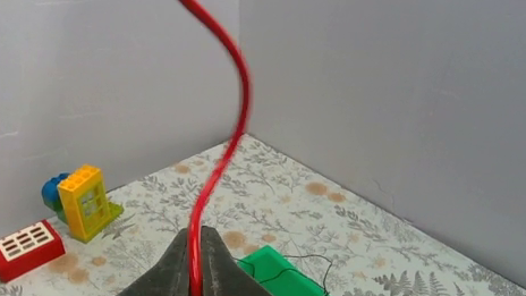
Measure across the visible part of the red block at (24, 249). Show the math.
Real size: about 6.4 cm
Edges: (16, 232), (34, 268)
Size in pixels = sqrt((34 - 16)^2 + (268 - 232)^2) = 40 px
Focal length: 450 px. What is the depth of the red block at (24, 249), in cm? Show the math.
Distance = focal length * real size / size in pixels = 450 * 6.4 / 40 = 72.0 cm
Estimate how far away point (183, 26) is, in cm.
80.2
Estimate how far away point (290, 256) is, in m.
0.666
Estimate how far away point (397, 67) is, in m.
0.627
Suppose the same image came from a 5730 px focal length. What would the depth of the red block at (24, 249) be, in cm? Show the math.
Distance = focal length * real size / size in pixels = 5730 * 6.4 / 40 = 916.8 cm
